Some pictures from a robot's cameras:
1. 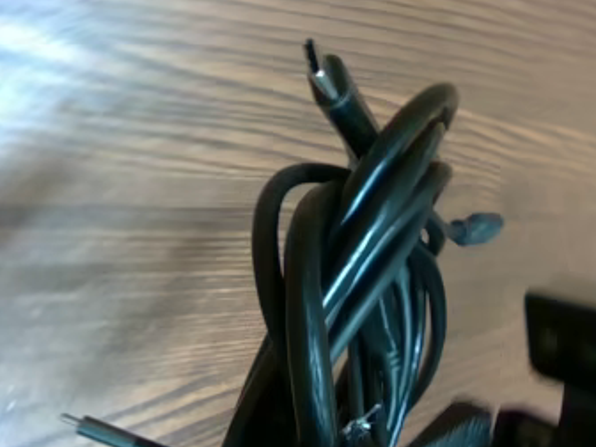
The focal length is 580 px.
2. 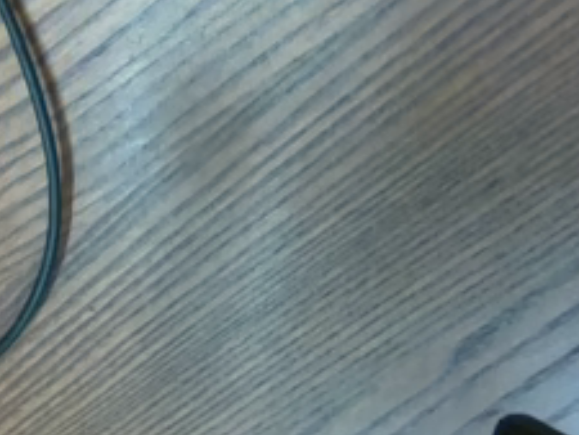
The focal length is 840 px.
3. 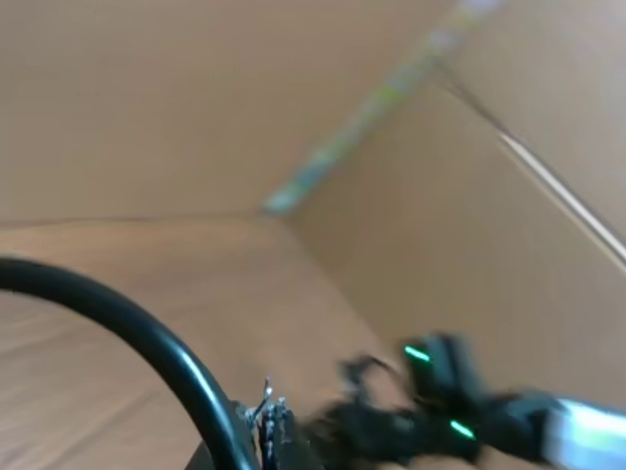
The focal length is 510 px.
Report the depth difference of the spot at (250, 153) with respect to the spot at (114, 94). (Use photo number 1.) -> by 0.043 m
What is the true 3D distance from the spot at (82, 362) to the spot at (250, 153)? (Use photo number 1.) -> ~0.132 m
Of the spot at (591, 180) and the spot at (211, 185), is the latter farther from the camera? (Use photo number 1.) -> no
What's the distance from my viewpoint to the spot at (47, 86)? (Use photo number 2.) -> Approximately 0.253 m.
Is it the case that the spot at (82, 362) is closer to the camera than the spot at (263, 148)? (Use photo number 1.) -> yes
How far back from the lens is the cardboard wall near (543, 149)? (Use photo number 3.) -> Depth: 0.905 m.
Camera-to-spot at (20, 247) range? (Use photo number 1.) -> It's about 0.249 m away.
